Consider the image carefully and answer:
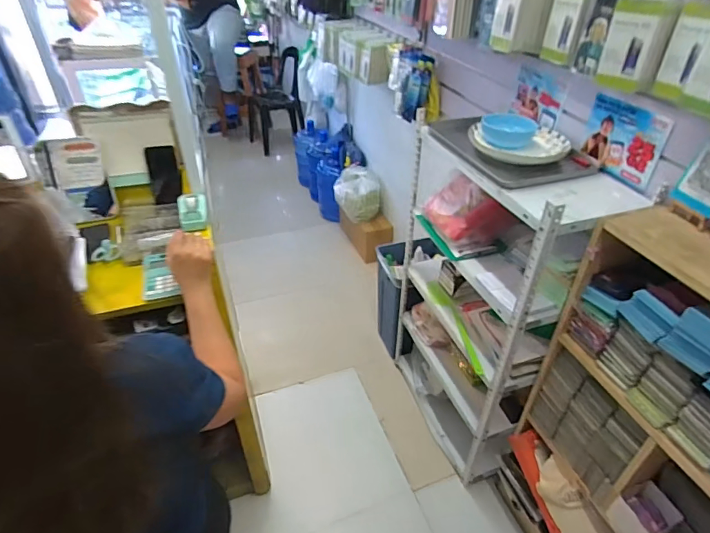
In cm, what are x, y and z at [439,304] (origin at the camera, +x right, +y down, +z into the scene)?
(28.2, 12.3, 139.7)

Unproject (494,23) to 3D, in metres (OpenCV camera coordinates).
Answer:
(0.341, -0.590, 1.025)

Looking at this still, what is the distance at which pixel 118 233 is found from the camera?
1.120 metres

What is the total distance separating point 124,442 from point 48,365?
5.17 inches

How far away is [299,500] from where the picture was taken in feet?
4.817

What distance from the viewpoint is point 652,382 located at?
0.821 metres

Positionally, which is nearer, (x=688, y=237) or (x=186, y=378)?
(x=186, y=378)

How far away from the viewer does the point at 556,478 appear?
112.4 cm

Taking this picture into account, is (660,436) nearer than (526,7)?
Yes

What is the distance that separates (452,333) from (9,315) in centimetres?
109.9

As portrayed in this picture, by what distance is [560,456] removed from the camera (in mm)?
1115

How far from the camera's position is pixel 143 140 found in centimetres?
113.8

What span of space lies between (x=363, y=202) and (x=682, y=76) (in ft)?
5.298

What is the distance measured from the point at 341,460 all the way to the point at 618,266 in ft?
3.671

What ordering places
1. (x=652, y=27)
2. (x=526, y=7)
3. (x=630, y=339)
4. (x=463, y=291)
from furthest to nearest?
(x=463, y=291) → (x=526, y=7) → (x=630, y=339) → (x=652, y=27)

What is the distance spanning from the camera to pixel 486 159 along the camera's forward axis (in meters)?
1.095

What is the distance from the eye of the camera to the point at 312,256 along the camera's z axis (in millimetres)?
2493

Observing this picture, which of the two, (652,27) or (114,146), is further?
(114,146)

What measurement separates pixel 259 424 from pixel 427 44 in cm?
151.7

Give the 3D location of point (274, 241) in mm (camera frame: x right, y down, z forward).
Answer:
(-481, -149, 2656)

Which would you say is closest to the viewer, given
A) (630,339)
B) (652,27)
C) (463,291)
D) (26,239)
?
(26,239)

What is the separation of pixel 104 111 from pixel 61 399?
846mm

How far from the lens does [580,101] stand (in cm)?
97.8
